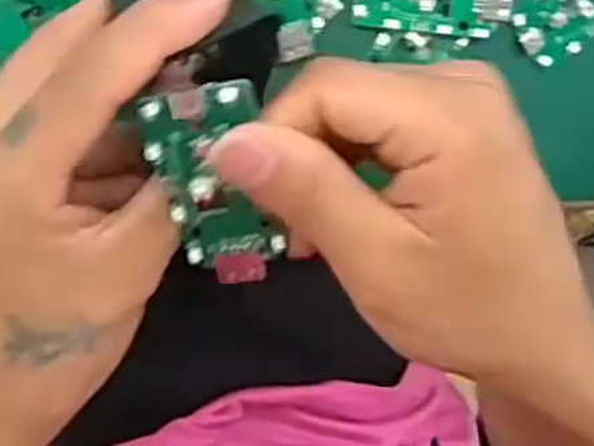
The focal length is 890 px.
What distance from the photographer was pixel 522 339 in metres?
0.25

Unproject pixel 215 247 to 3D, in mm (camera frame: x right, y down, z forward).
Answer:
(-24, 7, 261)

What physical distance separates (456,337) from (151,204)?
9.1 centimetres

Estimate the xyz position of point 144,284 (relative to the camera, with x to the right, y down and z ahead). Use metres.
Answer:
(-0.044, 0.017, 0.256)

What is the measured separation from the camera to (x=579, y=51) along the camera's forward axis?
14.97 inches

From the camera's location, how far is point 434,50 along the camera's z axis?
364mm

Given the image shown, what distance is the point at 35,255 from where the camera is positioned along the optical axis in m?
0.23

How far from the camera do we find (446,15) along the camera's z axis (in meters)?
0.36

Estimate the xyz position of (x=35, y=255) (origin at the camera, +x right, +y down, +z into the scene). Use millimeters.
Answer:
(-70, 9, 233)

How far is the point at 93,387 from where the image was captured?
0.868 feet

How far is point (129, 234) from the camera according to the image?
0.814 ft

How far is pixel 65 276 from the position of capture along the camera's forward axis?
240mm

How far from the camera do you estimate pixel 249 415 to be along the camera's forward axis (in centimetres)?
46.2
